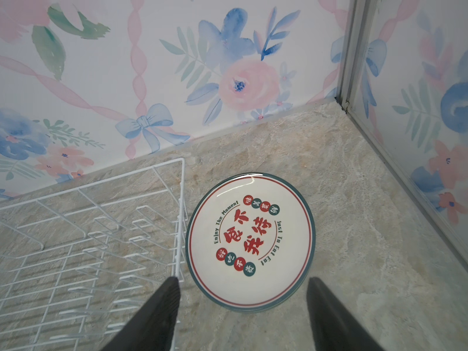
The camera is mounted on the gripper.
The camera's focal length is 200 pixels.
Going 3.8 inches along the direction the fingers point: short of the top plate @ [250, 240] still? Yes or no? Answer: yes
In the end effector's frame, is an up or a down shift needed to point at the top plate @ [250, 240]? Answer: down
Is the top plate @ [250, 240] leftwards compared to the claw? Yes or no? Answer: no
